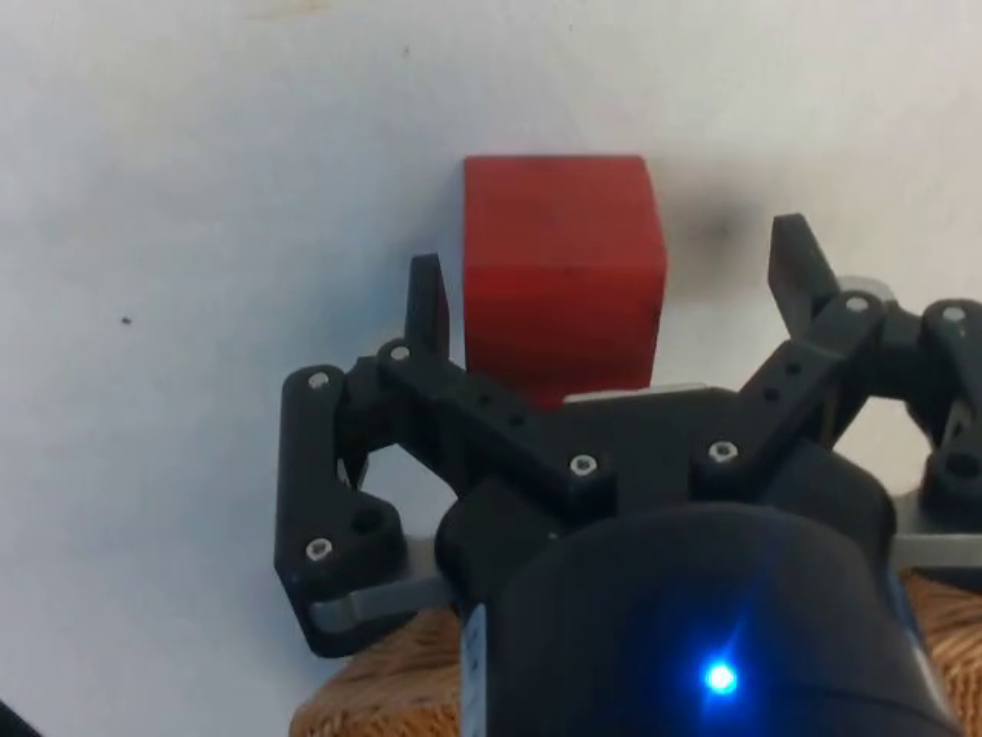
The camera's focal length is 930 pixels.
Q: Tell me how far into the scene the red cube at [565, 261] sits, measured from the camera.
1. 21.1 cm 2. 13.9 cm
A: 1
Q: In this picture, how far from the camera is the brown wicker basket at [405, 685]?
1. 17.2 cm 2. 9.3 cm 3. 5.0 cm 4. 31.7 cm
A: 4
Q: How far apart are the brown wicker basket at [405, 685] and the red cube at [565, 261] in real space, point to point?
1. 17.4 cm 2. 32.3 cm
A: 1
